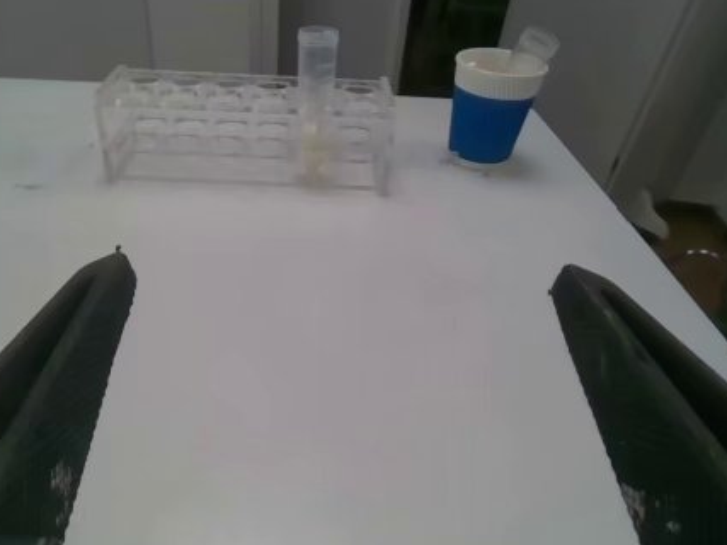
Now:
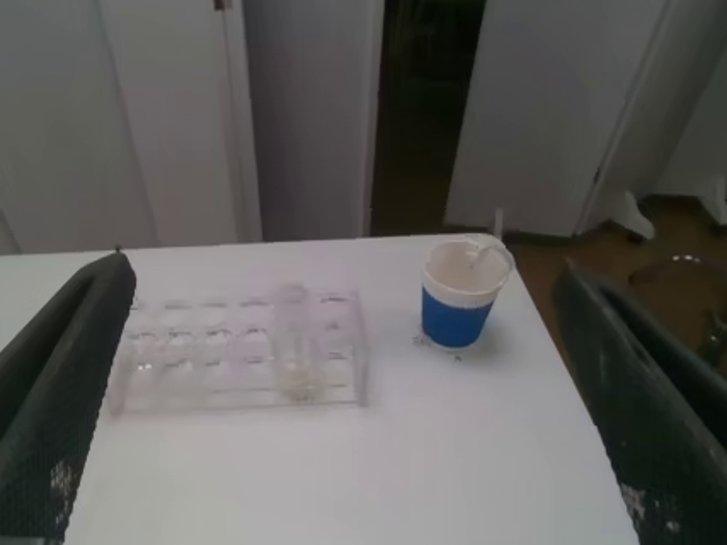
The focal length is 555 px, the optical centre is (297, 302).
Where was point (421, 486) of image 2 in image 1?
[444, 254]
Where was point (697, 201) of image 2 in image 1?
[712, 211]
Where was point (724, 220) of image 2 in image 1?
out of view
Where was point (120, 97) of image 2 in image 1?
[147, 21]
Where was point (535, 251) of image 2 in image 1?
hidden
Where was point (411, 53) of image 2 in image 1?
[433, 63]
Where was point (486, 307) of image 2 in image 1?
[522, 104]
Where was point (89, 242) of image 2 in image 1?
hidden
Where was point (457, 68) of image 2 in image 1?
hidden
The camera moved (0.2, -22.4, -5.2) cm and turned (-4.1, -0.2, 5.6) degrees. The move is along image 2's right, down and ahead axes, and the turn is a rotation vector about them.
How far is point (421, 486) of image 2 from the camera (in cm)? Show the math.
In image 1: (444, 254)
Lens distortion: small
Without the rotation = (444, 254) rotated by (4.1, 0.2, -5.6) degrees = (440, 199)
Shift in y = 199 - 486 = -287 px
Pixels from centre = 199 - 302 = -103 px
Depth = (focal length * move down - pixels from centre * move ahead) / shift = (555 * (-22.4) - (-103) * (-5.2)) / (-287) = (-12432 - 535.6) / (-287) = -12967.6 / (-287) = 45.2 cm
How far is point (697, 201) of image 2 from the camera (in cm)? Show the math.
In image 1: (712, 211)
Lens distortion: small
Without the rotation = (712, 211) rotated by (4.1, 0.2, -5.6) degrees = (709, 128)
Shift in y = 128 - 201 = -73 px
Pixels from centre = 128 - 302 = -174 px
Depth = (focal length * move down - pixels from centre * move ahead) / shift = (555 * (-22.4) - (-174) * (-5.2)) / (-73) = (-12432 - 904.8) / (-73) = -13336.8 / (-73) = 182.7 cm
